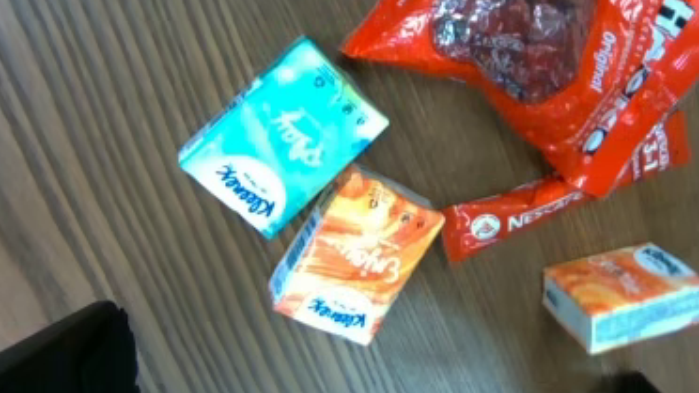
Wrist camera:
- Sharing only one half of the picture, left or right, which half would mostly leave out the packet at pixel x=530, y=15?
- left
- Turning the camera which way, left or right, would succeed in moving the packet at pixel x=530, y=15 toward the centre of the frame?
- right
